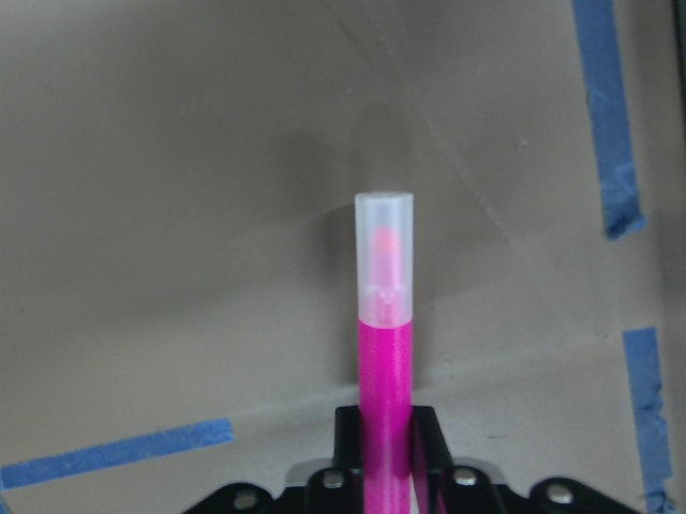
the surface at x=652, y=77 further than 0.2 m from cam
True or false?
False
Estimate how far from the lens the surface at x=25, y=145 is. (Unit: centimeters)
Estimated at 14.9 cm.
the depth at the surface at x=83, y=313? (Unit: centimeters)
I'd say 16.4 cm.
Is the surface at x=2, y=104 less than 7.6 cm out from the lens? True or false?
False
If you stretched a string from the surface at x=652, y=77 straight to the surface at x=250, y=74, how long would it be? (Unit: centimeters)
I get 11.0 cm.
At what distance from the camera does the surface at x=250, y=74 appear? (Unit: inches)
Somewhere near 5.5 in.
